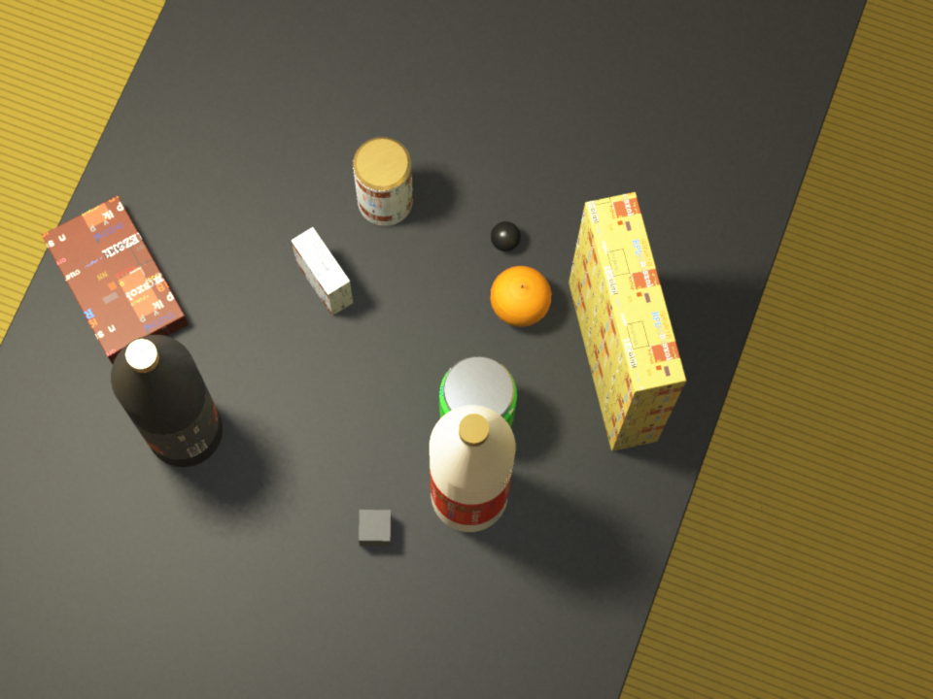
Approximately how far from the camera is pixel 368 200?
2073 millimetres

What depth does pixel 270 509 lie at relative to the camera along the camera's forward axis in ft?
6.713

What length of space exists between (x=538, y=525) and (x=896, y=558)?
1.066 meters

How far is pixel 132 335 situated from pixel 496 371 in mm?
426

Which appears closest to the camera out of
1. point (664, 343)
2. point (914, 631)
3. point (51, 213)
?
point (664, 343)

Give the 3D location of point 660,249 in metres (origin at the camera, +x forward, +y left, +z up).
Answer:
(2.142, -0.232, 0.119)

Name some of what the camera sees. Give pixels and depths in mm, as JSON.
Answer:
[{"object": "box", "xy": [322, 271], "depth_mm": 2043}]

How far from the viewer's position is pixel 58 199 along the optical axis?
306.5 centimetres

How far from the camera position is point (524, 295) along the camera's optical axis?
2.055 m

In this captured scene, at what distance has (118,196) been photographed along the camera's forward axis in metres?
2.114

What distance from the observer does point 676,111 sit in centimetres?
219.4

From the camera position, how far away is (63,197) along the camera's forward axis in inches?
120.71

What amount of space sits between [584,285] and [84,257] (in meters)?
0.585

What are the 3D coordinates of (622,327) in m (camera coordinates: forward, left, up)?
(1.838, -0.160, 0.022)

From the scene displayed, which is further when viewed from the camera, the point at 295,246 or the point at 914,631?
the point at 914,631

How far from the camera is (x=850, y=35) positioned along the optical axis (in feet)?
7.303

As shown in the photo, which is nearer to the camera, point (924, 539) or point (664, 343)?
point (664, 343)

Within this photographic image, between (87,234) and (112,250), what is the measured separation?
0.118ft
